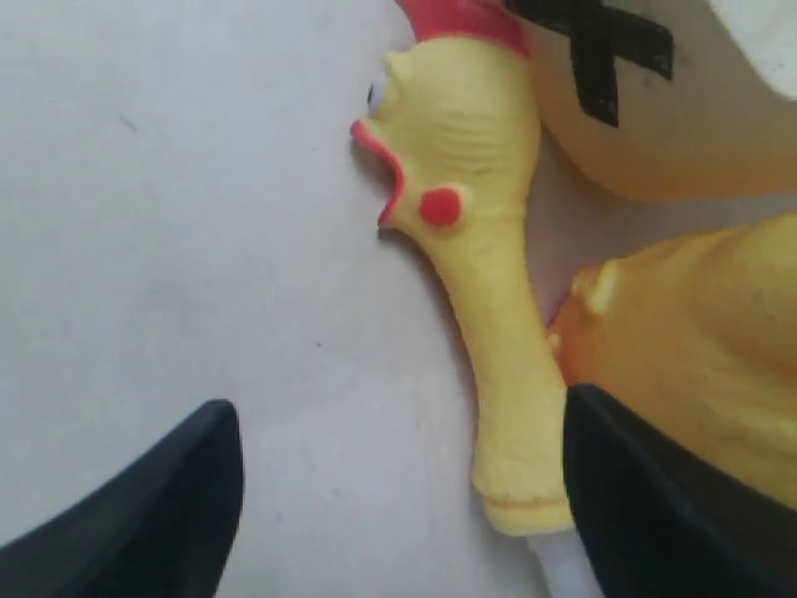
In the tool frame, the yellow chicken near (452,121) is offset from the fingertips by 15 mm right, 53 mm up and 81 mm forward.
